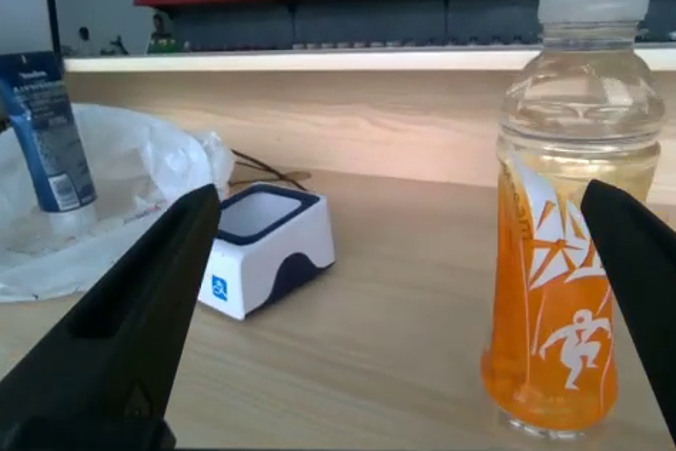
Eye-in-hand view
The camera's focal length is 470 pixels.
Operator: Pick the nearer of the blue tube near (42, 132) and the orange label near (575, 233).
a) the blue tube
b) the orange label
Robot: b
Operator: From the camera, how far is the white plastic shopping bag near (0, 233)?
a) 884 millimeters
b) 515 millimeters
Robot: b
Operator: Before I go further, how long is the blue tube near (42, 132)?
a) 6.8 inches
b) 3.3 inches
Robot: a
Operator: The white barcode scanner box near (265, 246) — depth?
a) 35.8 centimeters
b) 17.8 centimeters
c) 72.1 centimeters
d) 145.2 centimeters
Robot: a
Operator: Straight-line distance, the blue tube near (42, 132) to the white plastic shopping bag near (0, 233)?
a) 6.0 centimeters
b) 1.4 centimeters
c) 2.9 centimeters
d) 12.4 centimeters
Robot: d
